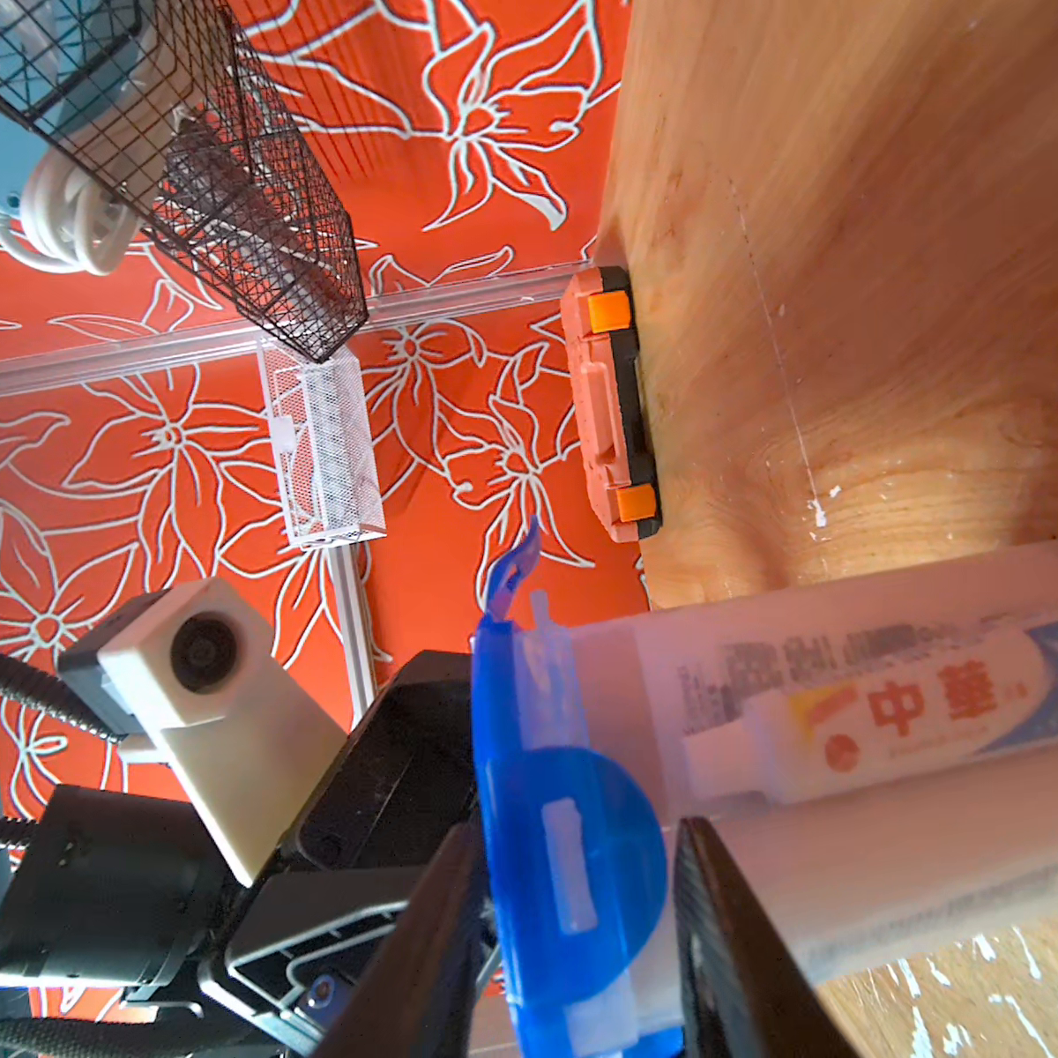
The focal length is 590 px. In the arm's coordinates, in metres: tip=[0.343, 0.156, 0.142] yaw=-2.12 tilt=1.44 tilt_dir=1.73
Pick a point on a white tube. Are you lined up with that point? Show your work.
White tube: at (946, 844)
Going straight down, the gripper lands at: (586, 854)
Error right in the image ≈ 0.009 m
Error up in the image ≈ -0.005 m
Image right, in the arm's axes = (cos(yaw), sin(yaw)) = (cos(-2.12), sin(-2.12)) = (-0.522, -0.853)
Image up, in the arm's axes = (-sin(yaw), cos(yaw)) = (0.853, -0.522)
Move = error right · image right + error up · image up = 0.009 · (-0.522, -0.853) + (-0.005) · (0.853, -0.522) = (-0.009, -0.005) m
Target = tip + move = (0.343, 0.156) + (-0.009, -0.005) = (0.334, 0.151) m
Length of the move = √((-0.009)² + (-0.005)²) = 0.010 m
Lined up (within 0.02 m)? 0.010 < 0.02, so yes
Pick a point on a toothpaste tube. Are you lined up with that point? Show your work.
Toothpaste tube: at (946, 707)
Going straight down, the gripper lands at: (586, 854)
Error right in the image ≈ -0.011 m, ignoring height (the point only appears right of the landing spot because of the viewpoint)
Error up in the image ≈ -0.005 m, ignoring height (the point only appears above the landing spot because of the viewpoint)
Image right, in the arm's axes = (cos(yaw), sin(yaw)) = (cos(-2.12), sin(-2.12)) = (-0.522, -0.853)
Image up, in the arm's axes = (-sin(yaw), cos(yaw)) = (0.853, -0.522)
Move = error right · image right + error up · image up = -0.011 · (-0.522, -0.853) + (-0.005) · (0.853, -0.522) = (0.001, 0.012) m
Target = tip + move = (0.343, 0.156) + (0.001, 0.012) = (0.344, 0.168) m
Length of the move = √(0.001² + 0.012²) = 0.012 m
Lined up (within 0.02 m)? 0.012 < 0.02, so yes
